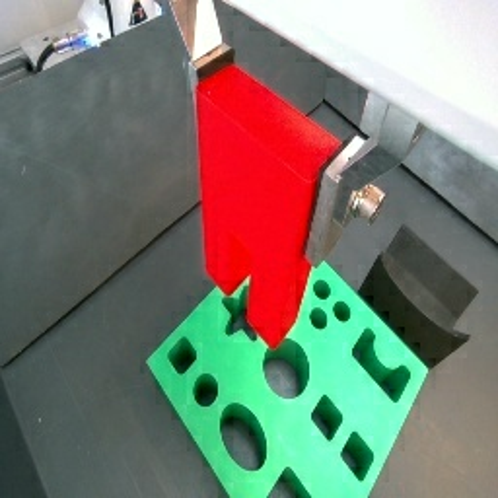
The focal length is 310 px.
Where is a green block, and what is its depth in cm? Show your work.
Location: (356, 384)
Edge pixels: (212, 467), (372, 313)
Span in the image = sqrt((372 - 212)**2 + (467 - 313)**2) = 222 px
True span ~ 23.1 cm
Depth = focal length * true span / span in the image = 310 * 23.1 / 222 = 32.3 cm
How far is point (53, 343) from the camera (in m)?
0.39
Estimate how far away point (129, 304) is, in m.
0.42
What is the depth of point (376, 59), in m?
0.07
